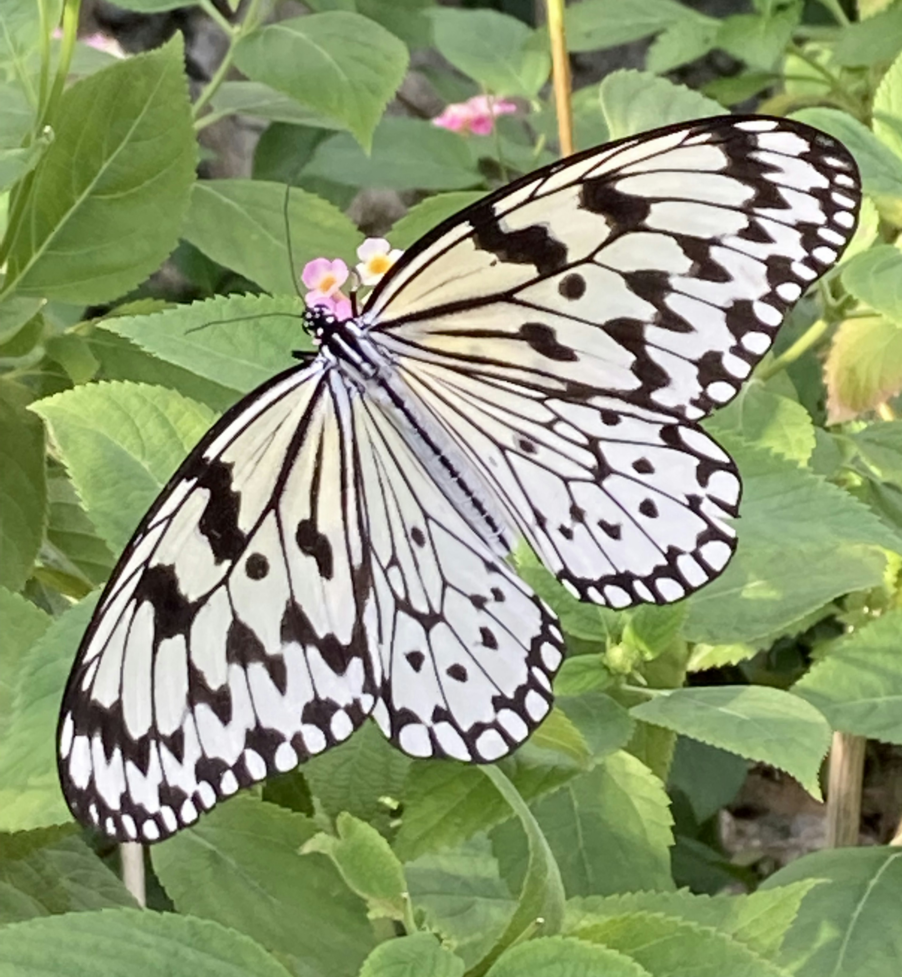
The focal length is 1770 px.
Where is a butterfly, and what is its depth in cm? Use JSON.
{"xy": [456, 474], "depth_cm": 20.8}
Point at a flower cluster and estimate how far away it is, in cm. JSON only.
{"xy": [338, 275], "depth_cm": 24.9}
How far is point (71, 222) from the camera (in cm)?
25.3
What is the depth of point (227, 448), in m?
0.189
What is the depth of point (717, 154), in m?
0.191
